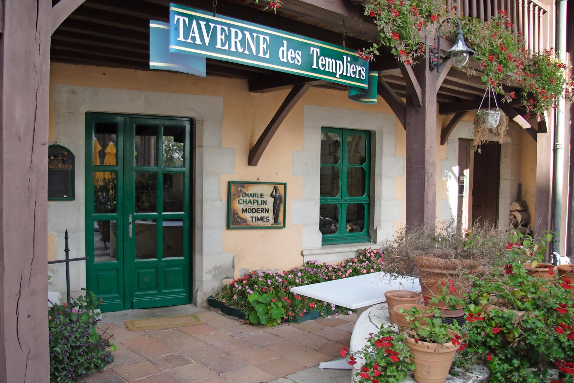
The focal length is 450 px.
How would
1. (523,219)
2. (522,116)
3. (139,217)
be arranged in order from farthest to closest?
(523,219)
(522,116)
(139,217)

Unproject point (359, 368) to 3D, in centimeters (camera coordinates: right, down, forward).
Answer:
(40, 98, 251)

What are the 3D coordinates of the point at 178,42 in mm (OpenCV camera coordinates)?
(-678, -934, 2840)

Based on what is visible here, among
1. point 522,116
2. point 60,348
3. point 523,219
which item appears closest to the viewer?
point 60,348

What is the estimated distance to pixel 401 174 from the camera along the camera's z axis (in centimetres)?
672

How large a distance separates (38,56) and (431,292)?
8.86 ft

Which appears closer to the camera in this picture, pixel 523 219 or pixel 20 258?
pixel 20 258

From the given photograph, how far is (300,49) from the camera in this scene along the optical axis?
3504 millimetres

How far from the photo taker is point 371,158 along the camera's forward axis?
21.7ft

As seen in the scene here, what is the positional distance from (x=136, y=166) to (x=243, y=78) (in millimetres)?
1588

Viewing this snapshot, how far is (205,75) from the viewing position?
301 centimetres

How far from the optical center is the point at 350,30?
3.89m

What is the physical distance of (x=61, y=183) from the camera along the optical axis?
4.45 meters

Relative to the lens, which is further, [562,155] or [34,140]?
[562,155]

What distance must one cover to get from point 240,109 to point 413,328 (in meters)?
3.61

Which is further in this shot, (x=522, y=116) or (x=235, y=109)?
(x=522, y=116)

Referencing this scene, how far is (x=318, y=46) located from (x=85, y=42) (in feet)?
6.82

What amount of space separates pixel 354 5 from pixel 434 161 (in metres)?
1.53

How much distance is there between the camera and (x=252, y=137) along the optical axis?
541cm

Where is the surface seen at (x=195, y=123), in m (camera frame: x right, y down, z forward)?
(-1.04, -0.77, 5.17)

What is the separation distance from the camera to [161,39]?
2857mm

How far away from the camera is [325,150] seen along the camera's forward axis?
6.20 metres

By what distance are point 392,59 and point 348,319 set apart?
275 centimetres
